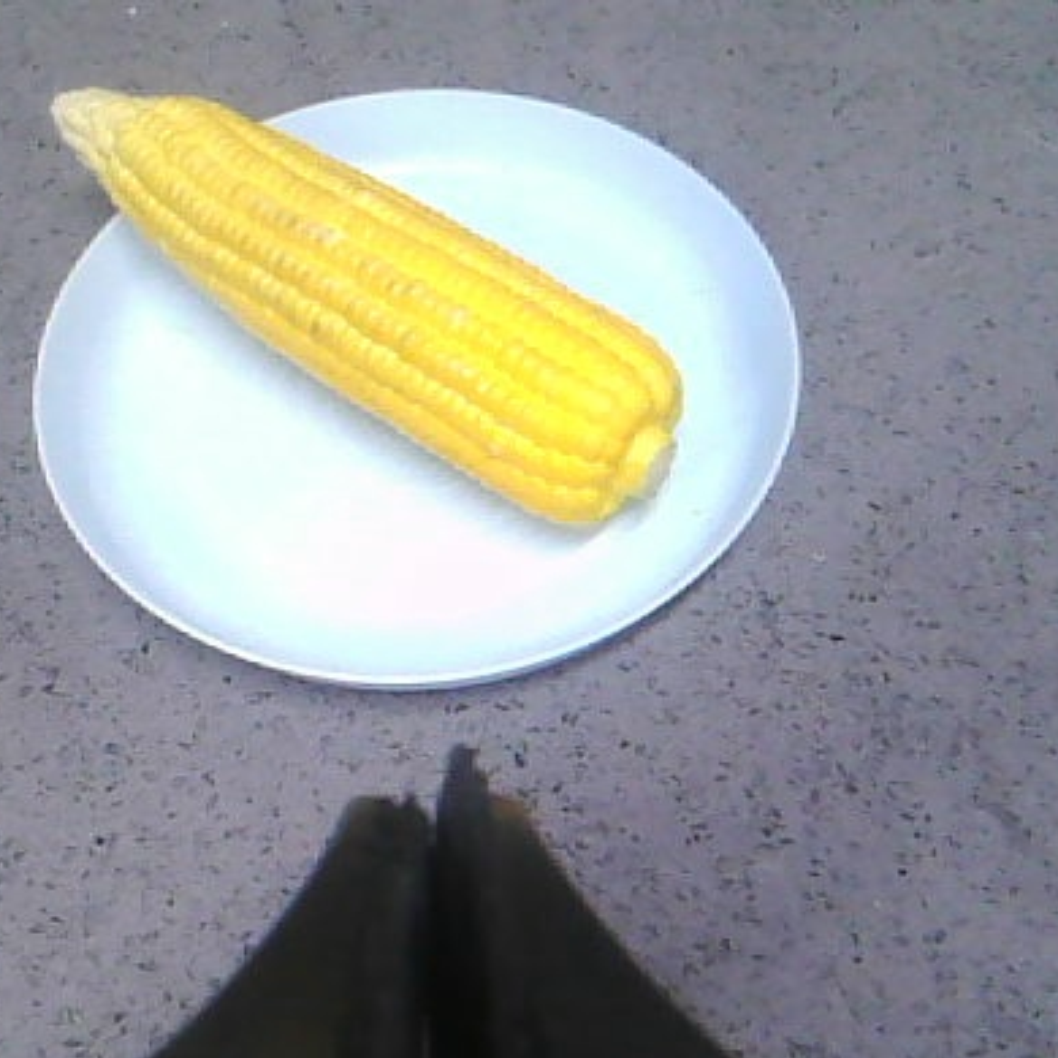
To grasp the corn @ (x=530, y=386), what opening width is needed? Answer: 0.045 m
How much is the distance from the corn @ (x=530, y=386) to the plate @ (x=288, y=530)? Answer: 0.072 m
Tell me the distance from the viewpoint to the plate @ (x=288, y=530). Answer: 0.316 m
Find the depth of the corn @ (x=530, y=386). Answer: 0.279 m
